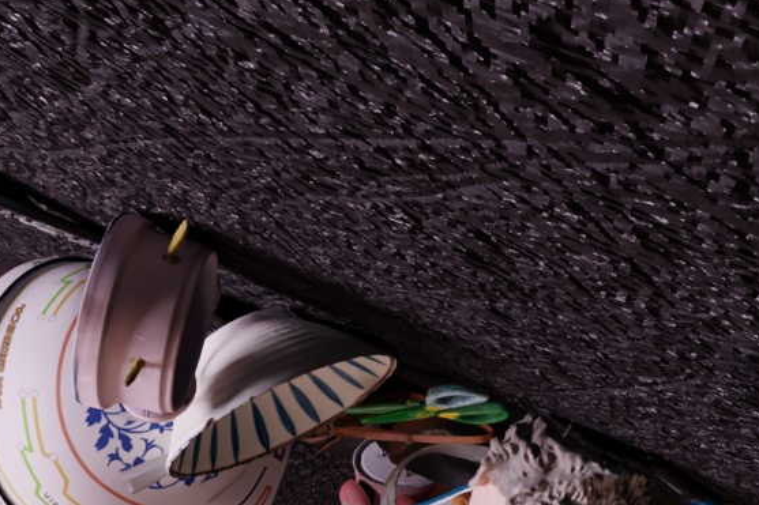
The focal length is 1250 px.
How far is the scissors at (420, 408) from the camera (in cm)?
89.3
